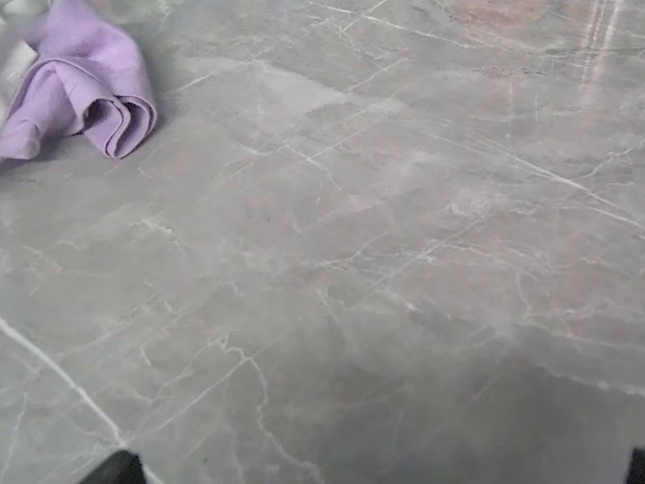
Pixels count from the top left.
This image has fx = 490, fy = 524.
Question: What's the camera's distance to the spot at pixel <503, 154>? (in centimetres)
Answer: 24.4 cm.

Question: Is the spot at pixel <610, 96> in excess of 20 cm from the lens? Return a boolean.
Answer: True

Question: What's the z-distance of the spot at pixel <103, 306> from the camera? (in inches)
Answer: 8.9 in.

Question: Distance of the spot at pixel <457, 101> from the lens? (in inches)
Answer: 10.7 in.

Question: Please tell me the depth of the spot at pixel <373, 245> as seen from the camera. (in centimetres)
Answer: 22.3 cm.

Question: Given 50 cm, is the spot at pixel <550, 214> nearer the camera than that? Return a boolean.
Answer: True

